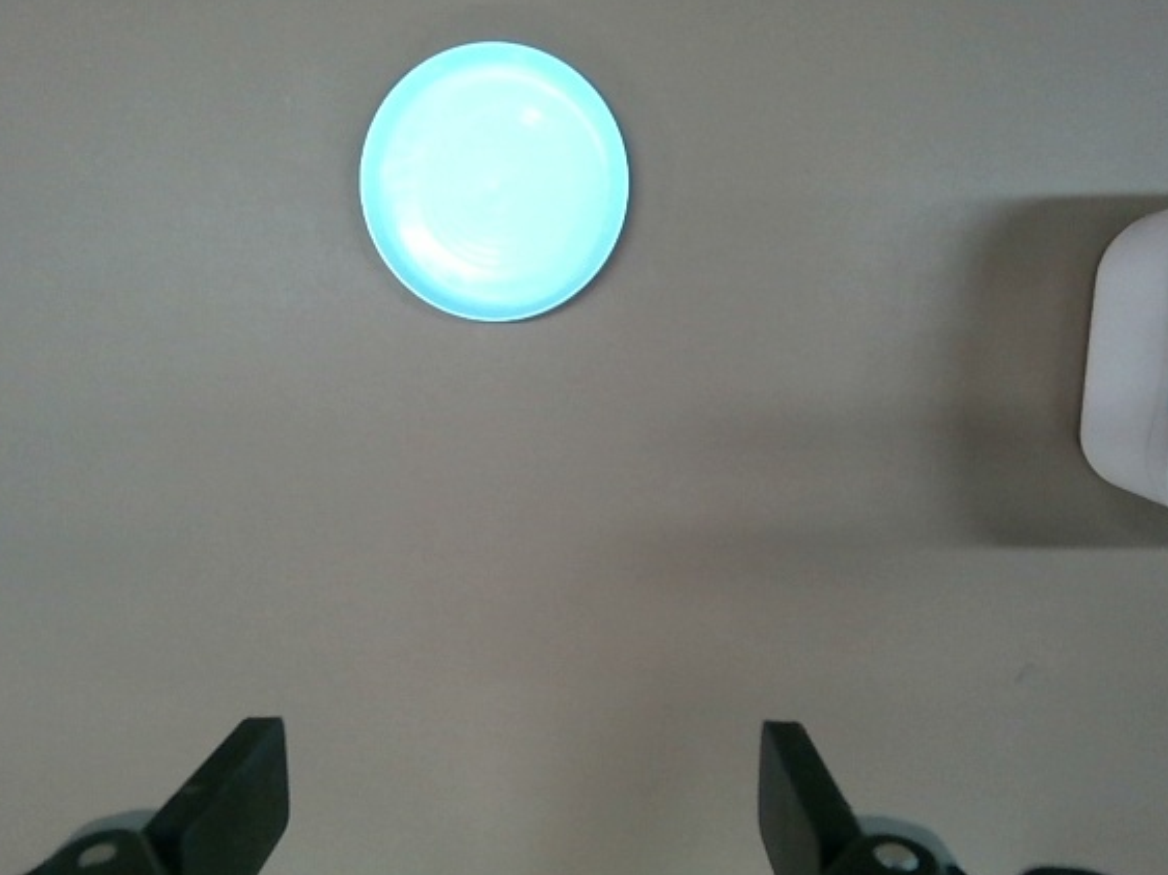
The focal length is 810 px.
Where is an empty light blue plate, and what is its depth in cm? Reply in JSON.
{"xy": [496, 181], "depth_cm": 56.0}
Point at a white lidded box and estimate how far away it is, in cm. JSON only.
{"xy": [1150, 372], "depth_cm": 49.5}
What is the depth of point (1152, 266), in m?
0.498
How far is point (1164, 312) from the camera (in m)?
0.482
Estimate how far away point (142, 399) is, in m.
0.595
